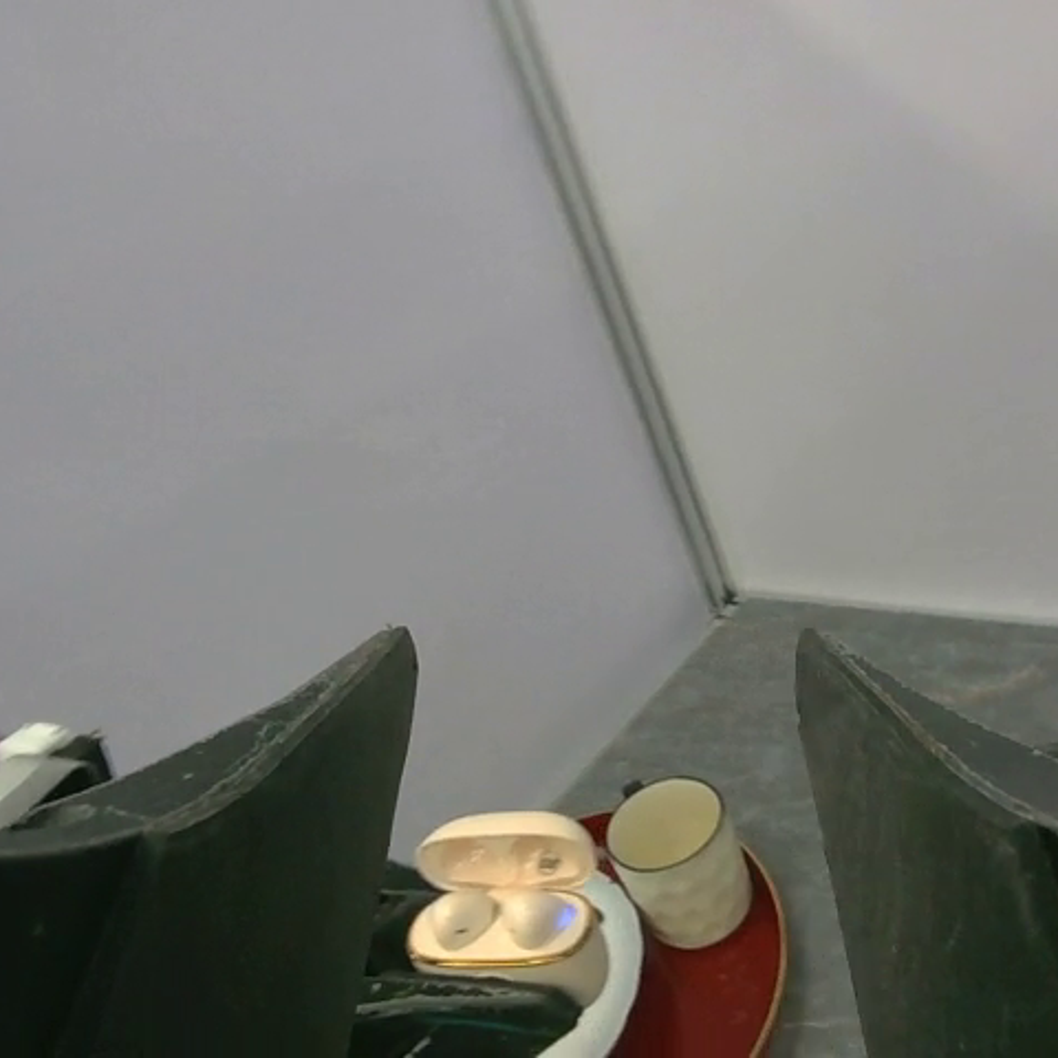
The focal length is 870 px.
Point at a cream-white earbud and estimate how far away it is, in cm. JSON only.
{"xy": [459, 915], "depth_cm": 22.9}
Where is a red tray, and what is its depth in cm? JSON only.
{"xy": [710, 1001], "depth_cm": 56.6}
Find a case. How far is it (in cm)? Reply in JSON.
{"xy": [510, 858], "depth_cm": 23.7}
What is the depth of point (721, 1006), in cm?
55.9
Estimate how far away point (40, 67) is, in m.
0.568
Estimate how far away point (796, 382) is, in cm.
85.9
